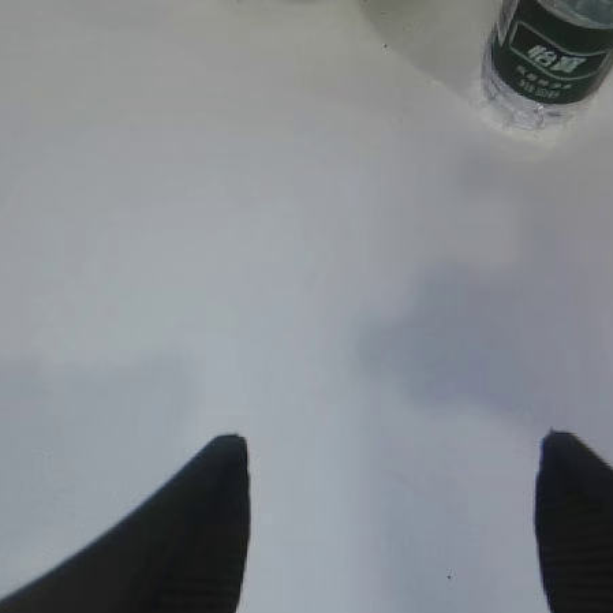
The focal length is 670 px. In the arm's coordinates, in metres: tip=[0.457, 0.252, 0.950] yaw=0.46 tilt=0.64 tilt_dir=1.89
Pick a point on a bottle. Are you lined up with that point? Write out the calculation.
Bottle: at (552, 51)
Where the gripper would land if lowered vertically: (344, 487)
Error right in the image ~ 0.080 m
Error up in the image ~ 0.178 m
Image right, in the arm's axes = (cos(yaw), sin(yaw)) = (cos(0.46), sin(0.46)) = (0.896, 0.444)
Image up, in the arm's axes = (-sin(yaw), cos(yaw)) = (-0.444, 0.896)
Move = error right * image right + error up * image up = 0.080 * (0.896, 0.444) + 0.178 * (-0.444, 0.896) = (-0.007, 0.195) m
Goal = tip + move = (0.457, 0.252) + (-0.007, 0.195) = (0.450, 0.447) m
Length of the move = sqrt((-0.007)**2 + 0.195**2) = 0.195 m
Lined up (within 0.02 m)? 0.195 >= 0.02, so no
